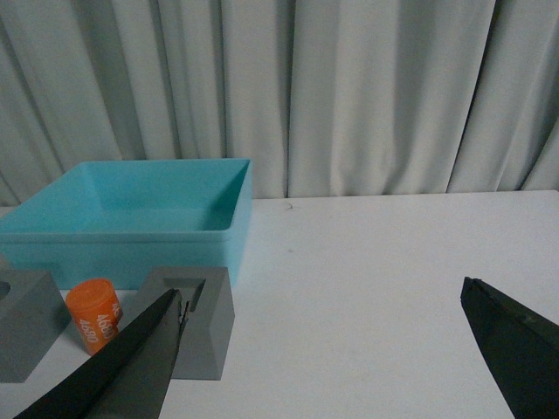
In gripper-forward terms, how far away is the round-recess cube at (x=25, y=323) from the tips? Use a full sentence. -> The gripper's remaining advance to be level with the round-recess cube at (x=25, y=323) is 0.184 metres.
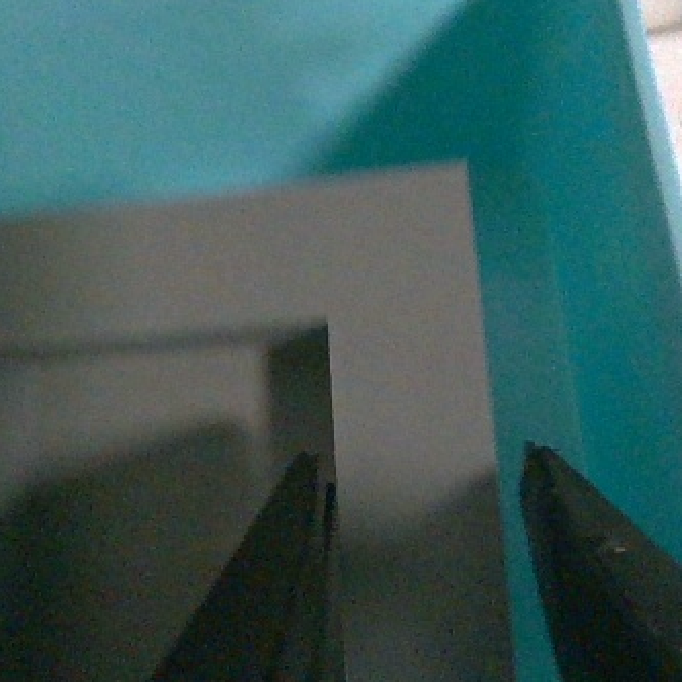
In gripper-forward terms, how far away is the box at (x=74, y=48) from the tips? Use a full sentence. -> The gripper's remaining advance to be level with the box at (x=74, y=48) is 0.132 metres.
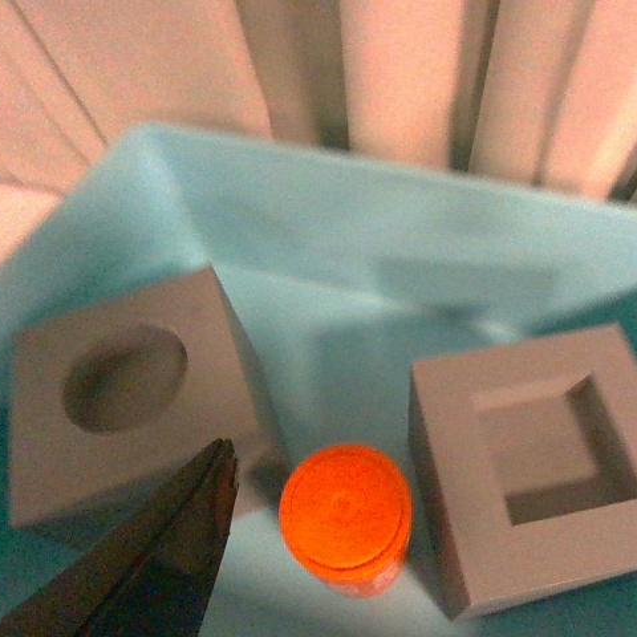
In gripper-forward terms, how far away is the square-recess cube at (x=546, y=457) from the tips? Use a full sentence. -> The gripper's remaining advance to be level with the square-recess cube at (x=546, y=457) is 0.070 metres.
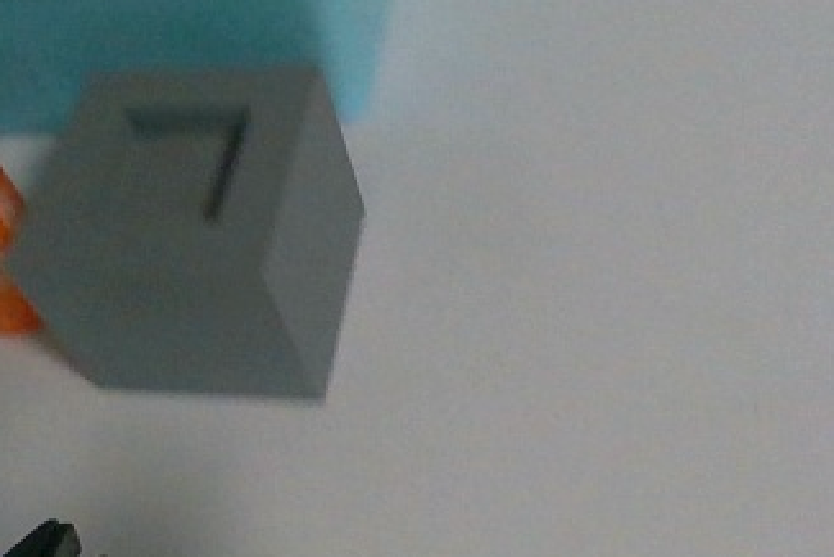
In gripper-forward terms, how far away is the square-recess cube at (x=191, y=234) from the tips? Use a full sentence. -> The gripper's remaining advance to be level with the square-recess cube at (x=191, y=234) is 0.212 metres.
